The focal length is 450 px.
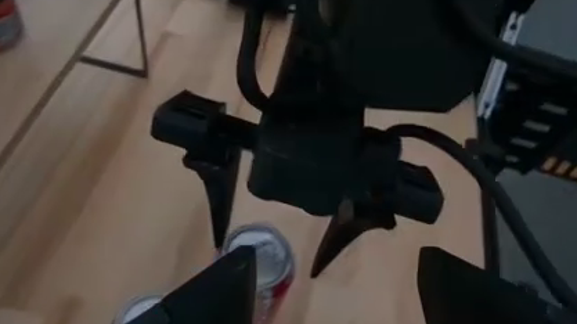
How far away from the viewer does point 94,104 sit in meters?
0.555

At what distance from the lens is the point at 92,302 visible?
411mm

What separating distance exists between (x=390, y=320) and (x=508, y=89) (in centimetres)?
47.5

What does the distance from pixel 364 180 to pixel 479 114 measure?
1.654ft

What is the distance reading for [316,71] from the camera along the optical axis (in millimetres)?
236

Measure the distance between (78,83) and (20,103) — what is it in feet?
0.751

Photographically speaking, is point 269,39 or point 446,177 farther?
point 269,39

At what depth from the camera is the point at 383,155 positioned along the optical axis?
0.793ft

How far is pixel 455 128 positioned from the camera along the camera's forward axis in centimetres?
64.3

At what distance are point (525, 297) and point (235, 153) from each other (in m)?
0.232

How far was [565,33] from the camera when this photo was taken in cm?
257.4

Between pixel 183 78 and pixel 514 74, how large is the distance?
514mm

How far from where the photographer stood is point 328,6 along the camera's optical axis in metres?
0.194

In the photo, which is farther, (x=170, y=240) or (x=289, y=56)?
(x=170, y=240)

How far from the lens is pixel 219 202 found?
300 mm

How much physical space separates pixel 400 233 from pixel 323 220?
0.306 feet

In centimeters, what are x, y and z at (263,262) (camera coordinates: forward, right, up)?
(33.2, -1.9, -7.5)

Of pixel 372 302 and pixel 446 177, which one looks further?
pixel 446 177

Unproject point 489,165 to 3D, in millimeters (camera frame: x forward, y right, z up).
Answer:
(609, 276, -5)

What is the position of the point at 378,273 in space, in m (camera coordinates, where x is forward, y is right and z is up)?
(0.480, 0.098, -0.122)

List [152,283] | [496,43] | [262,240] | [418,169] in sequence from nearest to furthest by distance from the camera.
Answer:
[496,43] → [418,169] → [262,240] → [152,283]

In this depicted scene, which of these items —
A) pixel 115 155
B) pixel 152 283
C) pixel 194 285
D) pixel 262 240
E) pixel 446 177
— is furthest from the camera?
pixel 446 177

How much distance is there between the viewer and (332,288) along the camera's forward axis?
46.0 cm
